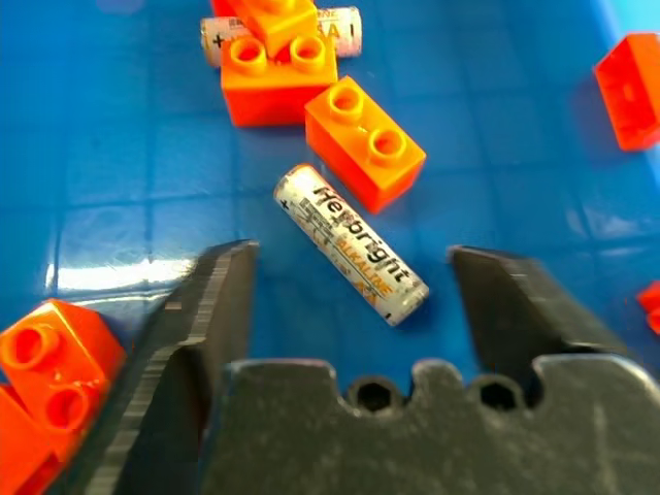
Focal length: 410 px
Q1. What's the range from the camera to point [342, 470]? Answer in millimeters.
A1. roughly 47 millimeters

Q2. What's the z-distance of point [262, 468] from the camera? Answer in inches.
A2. roughly 1.8 inches

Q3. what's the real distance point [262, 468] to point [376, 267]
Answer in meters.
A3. roughly 0.065 meters

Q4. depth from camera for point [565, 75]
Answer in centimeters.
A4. roughly 13.4 centimeters

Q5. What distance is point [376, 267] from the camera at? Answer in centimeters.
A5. roughly 10.5 centimeters

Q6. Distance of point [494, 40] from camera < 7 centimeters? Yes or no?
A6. no

